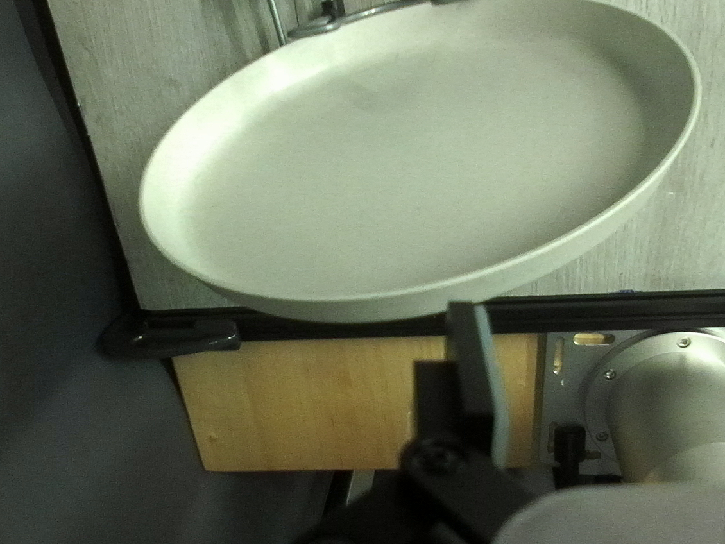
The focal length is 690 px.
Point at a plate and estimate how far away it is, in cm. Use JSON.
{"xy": [429, 156], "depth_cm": 33.7}
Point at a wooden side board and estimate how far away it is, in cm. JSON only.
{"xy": [314, 407], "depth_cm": 56.5}
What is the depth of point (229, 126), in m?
0.375
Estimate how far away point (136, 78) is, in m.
0.454
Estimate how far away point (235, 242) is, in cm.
31.2
